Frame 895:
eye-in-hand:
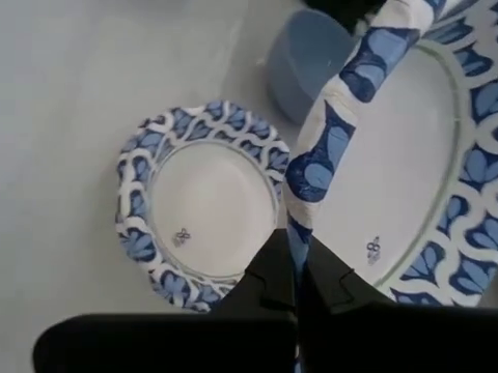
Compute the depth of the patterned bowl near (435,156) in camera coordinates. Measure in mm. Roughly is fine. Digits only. 186
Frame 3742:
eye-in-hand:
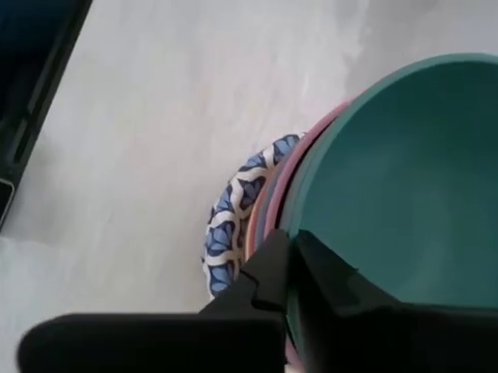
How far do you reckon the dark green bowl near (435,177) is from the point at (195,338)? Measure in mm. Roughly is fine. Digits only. 150
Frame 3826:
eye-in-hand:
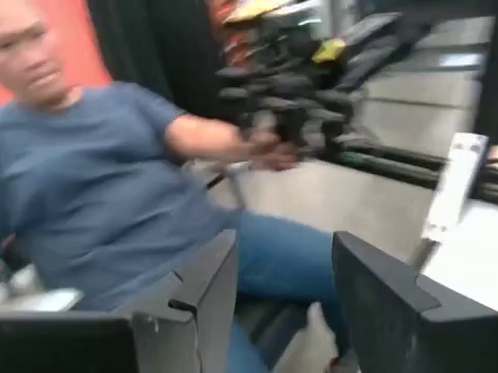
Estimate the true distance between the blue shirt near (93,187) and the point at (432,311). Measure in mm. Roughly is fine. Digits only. 629
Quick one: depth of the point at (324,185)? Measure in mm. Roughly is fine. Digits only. 1905
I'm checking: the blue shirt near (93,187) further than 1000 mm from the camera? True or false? false
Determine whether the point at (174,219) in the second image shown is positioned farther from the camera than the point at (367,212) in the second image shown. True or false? true
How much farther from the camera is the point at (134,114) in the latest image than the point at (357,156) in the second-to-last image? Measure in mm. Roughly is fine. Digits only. 558
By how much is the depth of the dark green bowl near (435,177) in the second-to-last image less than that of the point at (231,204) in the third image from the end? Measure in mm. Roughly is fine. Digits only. 217
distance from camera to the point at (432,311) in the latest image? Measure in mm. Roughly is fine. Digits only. 58
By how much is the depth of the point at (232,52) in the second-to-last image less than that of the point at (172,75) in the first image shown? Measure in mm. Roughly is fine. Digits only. 62
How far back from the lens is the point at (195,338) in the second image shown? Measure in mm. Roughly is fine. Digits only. 34
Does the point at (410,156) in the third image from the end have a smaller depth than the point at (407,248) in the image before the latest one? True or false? false
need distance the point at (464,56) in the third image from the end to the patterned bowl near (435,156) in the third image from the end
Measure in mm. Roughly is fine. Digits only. 53
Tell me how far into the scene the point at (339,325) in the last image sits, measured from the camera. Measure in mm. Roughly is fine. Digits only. 809
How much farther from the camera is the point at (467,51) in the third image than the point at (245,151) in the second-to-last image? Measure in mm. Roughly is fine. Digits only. 1824
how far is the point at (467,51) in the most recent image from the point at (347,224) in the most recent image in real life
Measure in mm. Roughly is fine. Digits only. 1504
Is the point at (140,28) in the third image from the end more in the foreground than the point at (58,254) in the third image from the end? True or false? false
